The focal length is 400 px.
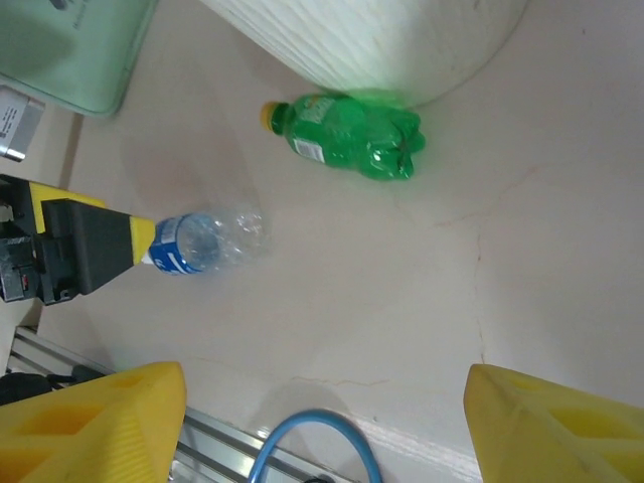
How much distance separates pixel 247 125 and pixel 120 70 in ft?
0.936

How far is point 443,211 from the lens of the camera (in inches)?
12.57

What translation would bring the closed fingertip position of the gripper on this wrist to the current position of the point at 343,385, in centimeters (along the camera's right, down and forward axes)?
(1.9, 9.1, 24.6)

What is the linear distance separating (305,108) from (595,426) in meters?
0.310

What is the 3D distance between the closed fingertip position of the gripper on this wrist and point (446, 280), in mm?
236

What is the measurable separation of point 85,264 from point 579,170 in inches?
13.26

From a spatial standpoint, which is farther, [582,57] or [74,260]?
[582,57]

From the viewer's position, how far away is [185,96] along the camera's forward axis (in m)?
0.527

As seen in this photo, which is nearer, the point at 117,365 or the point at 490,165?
the point at 490,165

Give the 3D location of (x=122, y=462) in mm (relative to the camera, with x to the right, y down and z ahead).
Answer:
(-34, 38, 67)

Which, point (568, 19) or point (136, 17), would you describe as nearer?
point (568, 19)

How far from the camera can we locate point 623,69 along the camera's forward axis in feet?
0.883

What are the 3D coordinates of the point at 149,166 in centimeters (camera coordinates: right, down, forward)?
(-23.6, -10.4, 54.5)

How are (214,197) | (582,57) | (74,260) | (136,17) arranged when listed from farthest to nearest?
1. (136,17)
2. (214,197)
3. (582,57)
4. (74,260)

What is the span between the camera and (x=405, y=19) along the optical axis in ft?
0.789

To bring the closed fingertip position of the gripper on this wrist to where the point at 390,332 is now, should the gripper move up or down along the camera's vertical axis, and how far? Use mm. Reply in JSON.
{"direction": "down", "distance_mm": 41}

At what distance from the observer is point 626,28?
0.893ft

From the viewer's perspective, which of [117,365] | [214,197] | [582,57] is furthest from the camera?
[117,365]

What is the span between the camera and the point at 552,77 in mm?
292

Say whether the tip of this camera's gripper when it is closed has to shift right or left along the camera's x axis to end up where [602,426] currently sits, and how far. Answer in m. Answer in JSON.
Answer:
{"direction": "right", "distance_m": 0.049}

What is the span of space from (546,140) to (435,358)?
0.183 meters

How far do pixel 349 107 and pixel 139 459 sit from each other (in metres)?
0.293

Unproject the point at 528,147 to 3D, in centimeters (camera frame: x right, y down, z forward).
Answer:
(15.6, -7.0, 29.3)

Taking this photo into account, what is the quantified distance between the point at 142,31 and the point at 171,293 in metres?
0.414

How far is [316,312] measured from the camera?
367 millimetres

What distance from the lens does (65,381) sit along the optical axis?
19.07 inches

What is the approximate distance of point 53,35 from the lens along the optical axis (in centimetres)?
51.2
